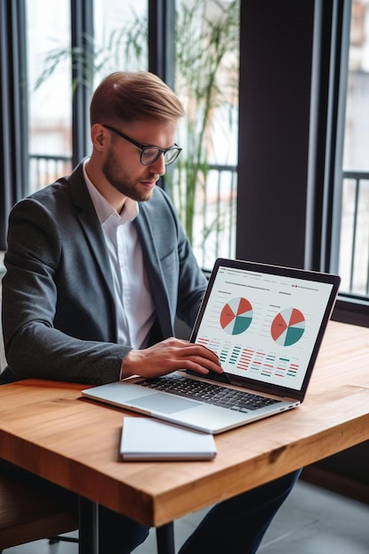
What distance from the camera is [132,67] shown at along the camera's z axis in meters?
3.72

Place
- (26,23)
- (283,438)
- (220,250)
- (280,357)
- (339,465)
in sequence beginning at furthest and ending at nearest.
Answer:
(26,23) > (220,250) > (339,465) > (280,357) > (283,438)

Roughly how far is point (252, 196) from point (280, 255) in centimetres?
26

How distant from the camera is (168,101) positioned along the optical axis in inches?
73.7

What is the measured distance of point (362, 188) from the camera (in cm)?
336

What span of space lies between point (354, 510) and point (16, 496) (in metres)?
1.40

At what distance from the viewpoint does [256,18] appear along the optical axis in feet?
9.27

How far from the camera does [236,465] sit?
1186 mm

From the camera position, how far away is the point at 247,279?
1.67 m

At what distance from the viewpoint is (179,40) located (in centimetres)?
350

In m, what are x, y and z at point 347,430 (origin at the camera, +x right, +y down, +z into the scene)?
(0.29, 0.28, 1.40)

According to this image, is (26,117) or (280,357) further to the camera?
(26,117)

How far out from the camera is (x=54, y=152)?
4.45 meters

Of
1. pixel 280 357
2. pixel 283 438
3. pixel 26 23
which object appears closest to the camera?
pixel 283 438

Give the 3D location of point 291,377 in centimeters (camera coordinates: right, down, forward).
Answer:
(21, 20, 153)

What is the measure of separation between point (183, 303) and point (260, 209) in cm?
80

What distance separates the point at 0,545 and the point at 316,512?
54.2 inches

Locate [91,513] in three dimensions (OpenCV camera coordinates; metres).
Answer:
(-0.16, 0.42, 1.36)

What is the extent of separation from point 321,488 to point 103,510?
1.33m

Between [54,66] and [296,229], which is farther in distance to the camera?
[54,66]

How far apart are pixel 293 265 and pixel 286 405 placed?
1429mm

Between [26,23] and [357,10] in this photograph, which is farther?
[26,23]

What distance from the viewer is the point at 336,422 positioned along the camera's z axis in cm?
139
